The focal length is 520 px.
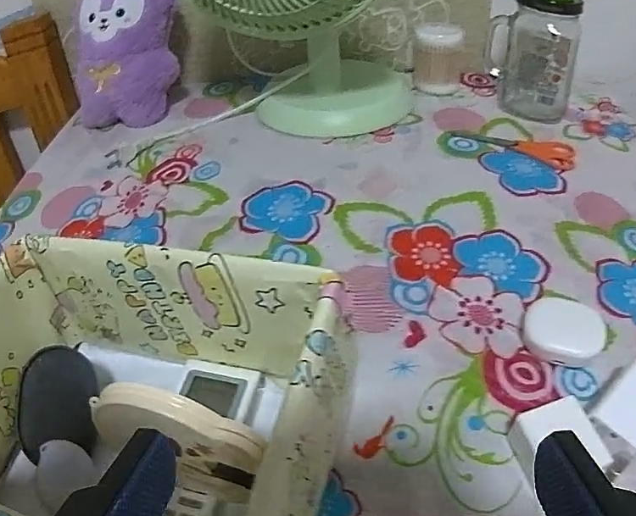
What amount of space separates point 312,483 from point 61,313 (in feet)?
0.644

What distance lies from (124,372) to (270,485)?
177 millimetres

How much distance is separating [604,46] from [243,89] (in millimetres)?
481

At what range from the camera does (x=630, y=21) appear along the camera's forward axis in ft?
1.829

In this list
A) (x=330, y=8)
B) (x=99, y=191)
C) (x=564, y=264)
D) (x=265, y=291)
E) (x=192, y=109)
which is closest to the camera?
(x=265, y=291)

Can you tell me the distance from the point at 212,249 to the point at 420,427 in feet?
0.684

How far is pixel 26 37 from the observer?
0.561 m

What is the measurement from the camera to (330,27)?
17.12 inches

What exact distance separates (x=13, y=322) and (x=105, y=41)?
385 mm

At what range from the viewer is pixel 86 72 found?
0.542m

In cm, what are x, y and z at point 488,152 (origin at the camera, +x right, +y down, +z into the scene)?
(16.3, -10.3, 47.8)

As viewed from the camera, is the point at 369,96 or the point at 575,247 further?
the point at 369,96

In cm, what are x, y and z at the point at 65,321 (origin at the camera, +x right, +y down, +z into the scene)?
(-16.2, 3.8, 30.5)

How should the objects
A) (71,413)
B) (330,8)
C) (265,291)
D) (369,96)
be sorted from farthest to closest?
(369,96) > (330,8) > (71,413) > (265,291)

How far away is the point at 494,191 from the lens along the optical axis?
43.0 centimetres

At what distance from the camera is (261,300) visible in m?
0.246

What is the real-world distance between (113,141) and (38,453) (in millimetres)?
399

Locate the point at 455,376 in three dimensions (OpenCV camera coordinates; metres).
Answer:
(0.081, 0.069, 0.294)

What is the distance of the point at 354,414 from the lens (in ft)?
0.933

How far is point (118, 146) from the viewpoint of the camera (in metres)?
0.544

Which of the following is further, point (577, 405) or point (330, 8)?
point (330, 8)

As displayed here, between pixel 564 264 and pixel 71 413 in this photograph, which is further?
pixel 564 264

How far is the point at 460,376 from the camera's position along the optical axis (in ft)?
0.963
